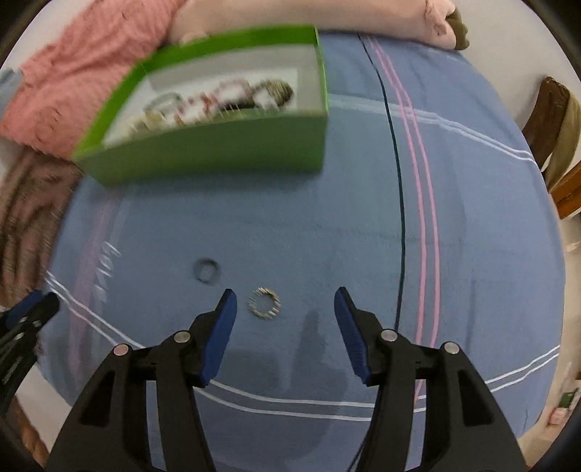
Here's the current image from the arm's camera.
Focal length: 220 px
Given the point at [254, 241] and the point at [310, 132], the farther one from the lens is the point at [254, 241].
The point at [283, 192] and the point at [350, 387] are 170 mm apart.
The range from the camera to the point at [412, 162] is 195 mm.
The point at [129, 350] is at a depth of 61 mm.
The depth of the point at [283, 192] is 192 mm.
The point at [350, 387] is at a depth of 136 mm.
